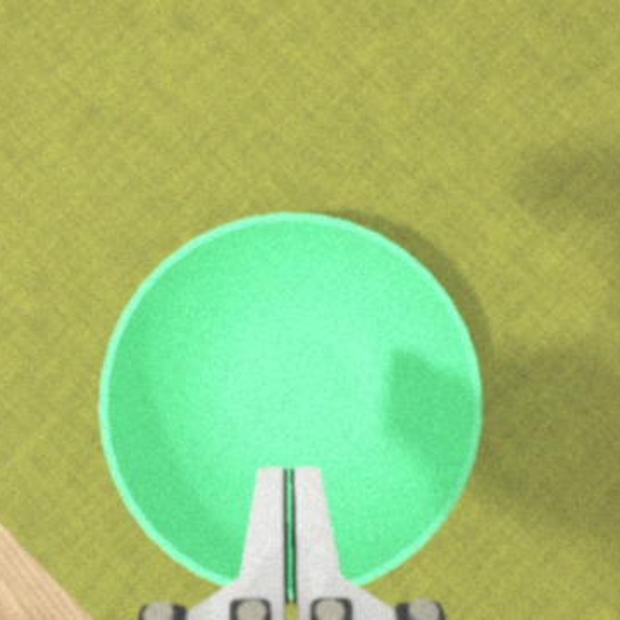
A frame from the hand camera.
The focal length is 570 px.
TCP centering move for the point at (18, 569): 12.4 cm to the left, then 10.9 cm down
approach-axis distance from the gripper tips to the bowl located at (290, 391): 12.2 cm
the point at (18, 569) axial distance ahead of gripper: 9.3 cm
